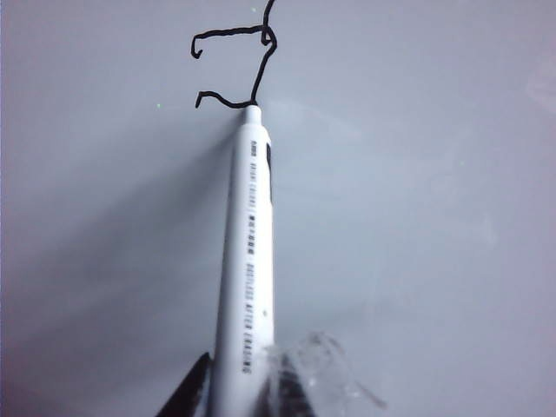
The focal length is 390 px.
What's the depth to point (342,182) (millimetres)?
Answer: 171mm.
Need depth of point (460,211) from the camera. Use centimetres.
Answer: 16.3cm.
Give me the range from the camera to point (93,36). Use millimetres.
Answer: 171mm.
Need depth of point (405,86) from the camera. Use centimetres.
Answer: 14.8cm.
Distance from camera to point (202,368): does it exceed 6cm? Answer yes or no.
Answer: Yes.
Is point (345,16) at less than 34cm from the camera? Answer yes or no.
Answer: Yes.
